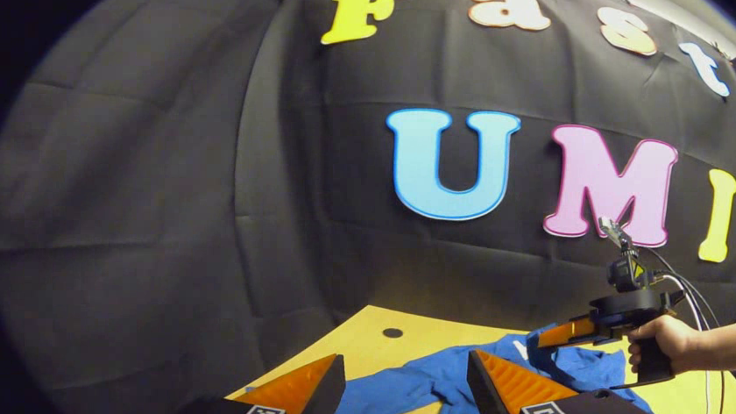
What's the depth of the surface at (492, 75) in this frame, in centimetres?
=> Its depth is about 57.9 centimetres.
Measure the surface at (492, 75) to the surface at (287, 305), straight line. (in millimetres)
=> Roughly 982 millimetres in a straight line.
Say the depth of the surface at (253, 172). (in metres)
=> About 0.815 metres.
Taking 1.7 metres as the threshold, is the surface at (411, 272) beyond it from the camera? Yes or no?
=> no
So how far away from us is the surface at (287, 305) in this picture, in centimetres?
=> Estimated at 85.7 centimetres.
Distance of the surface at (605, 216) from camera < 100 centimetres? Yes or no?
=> yes
